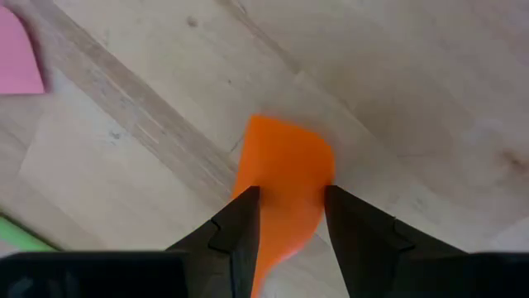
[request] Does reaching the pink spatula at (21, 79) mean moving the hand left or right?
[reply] Left
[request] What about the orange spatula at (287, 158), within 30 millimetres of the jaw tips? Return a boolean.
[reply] True
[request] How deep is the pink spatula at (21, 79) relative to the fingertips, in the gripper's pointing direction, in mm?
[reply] 26 millimetres
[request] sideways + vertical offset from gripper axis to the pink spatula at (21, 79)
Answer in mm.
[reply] Left by 120 millimetres; up by 43 millimetres
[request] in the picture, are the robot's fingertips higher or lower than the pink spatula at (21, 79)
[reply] Lower
